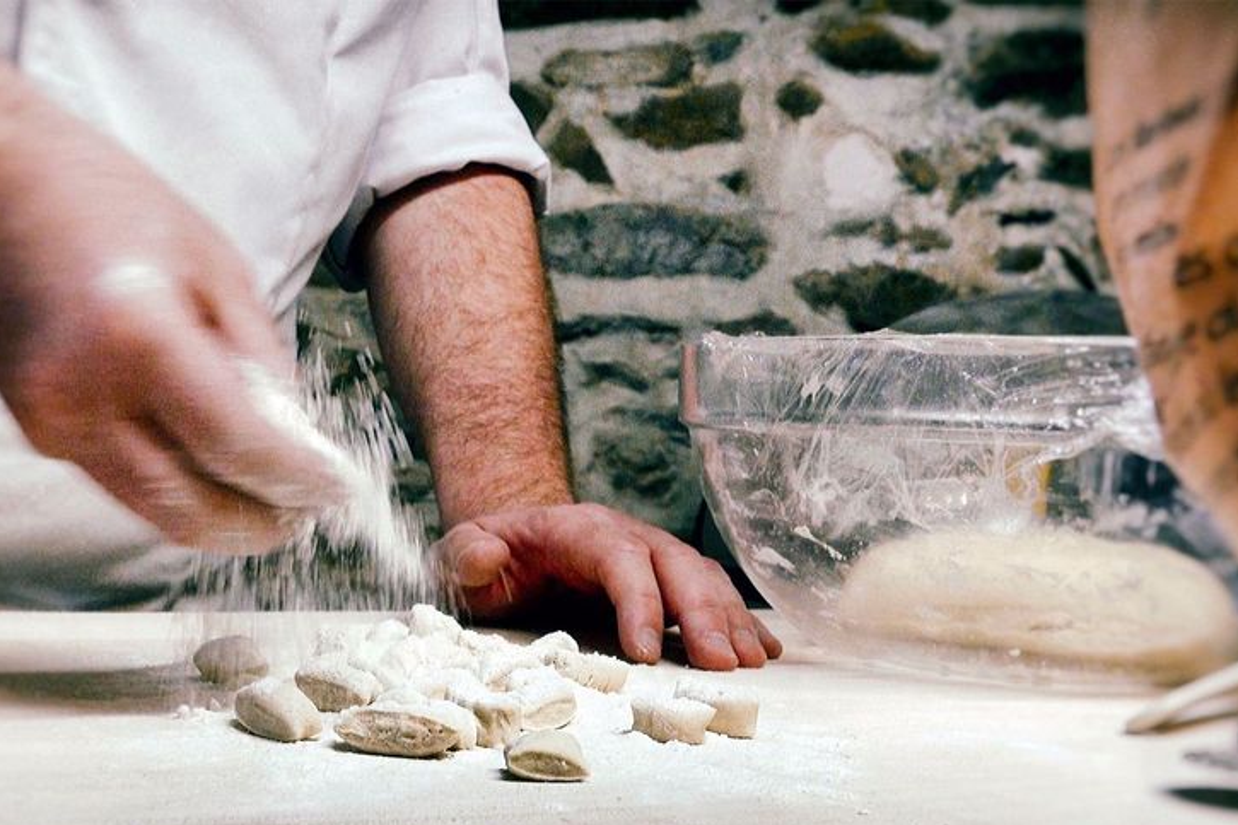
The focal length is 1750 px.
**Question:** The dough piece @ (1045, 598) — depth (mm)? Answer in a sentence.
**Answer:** From the viewpoint of this photo, the dough piece @ (1045, 598) is 669 mm away.

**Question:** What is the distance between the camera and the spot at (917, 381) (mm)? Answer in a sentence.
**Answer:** From the lens, the spot at (917, 381) is about 741 mm away.

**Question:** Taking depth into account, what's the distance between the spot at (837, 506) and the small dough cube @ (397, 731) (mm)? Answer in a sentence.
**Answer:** The Euclidean distance from the spot at (837, 506) to the small dough cube @ (397, 731) measures 251 mm.

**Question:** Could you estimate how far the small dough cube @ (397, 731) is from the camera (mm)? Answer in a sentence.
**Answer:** The distance between the lens and the small dough cube @ (397, 731) is 654 mm.

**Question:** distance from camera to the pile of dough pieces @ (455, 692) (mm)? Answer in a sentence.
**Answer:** The pile of dough pieces @ (455, 692) sits 710 mm from the camera.

